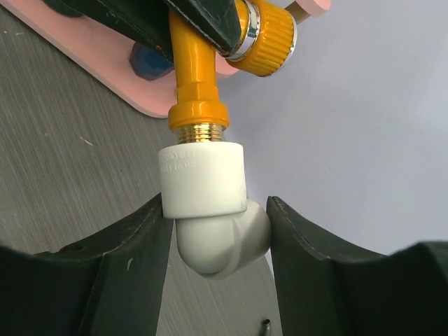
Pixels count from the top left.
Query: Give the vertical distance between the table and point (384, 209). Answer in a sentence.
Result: It's 28.6cm up.
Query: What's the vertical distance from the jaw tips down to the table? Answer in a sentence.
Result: The drop is 32.8cm.
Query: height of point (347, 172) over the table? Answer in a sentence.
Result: Its height is 24.6cm.
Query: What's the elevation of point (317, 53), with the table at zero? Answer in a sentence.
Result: It's 27.4cm up.
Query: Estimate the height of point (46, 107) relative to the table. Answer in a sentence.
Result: Its height is 0.0cm.
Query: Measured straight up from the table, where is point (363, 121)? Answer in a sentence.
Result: It's 30.7cm up.
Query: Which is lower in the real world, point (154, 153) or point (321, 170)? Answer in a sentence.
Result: It's point (154, 153).
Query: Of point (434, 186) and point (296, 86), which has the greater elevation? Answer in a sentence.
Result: It's point (434, 186).
